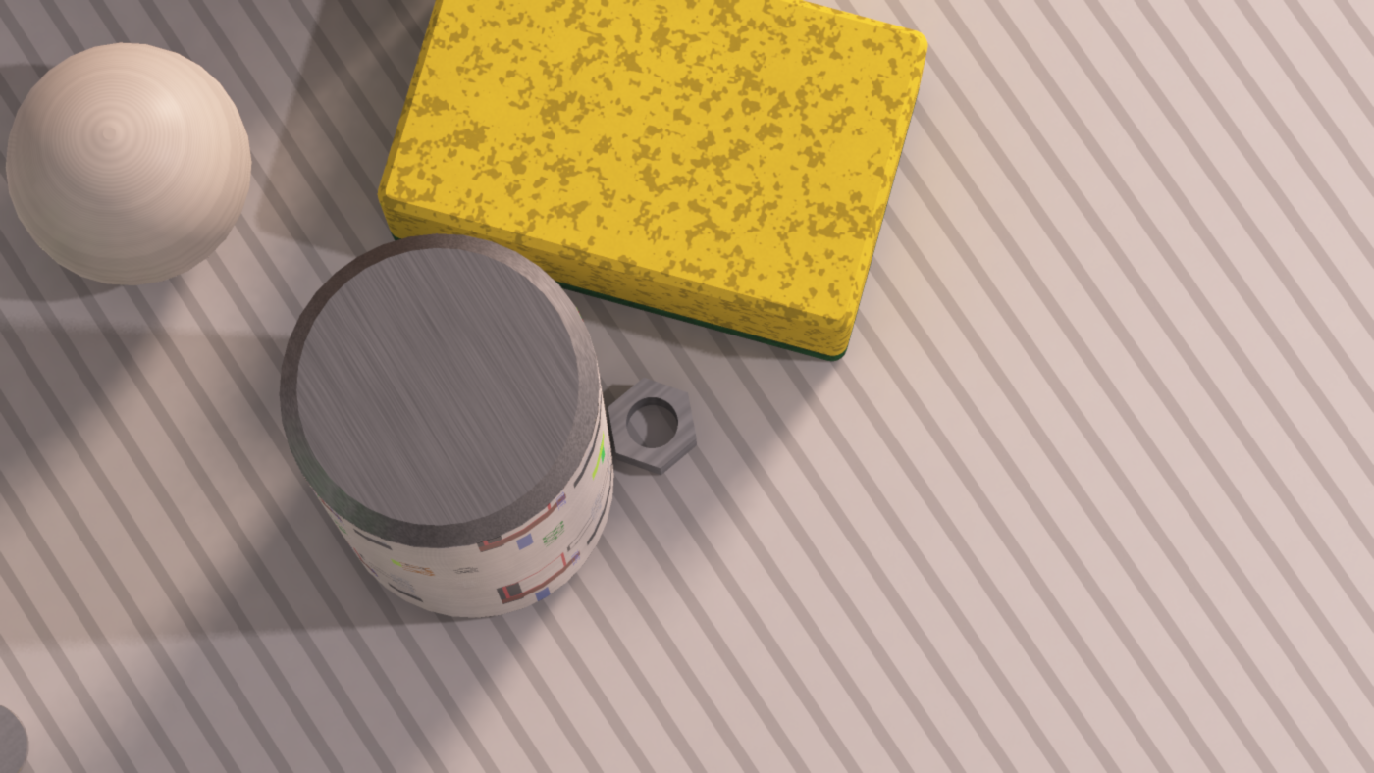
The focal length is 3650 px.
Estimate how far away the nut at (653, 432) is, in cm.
85.7
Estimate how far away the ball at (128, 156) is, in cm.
84.8
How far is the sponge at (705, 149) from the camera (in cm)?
84.6
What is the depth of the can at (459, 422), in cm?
74.9
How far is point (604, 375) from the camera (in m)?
0.874
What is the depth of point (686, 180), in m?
0.842
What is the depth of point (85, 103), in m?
0.831
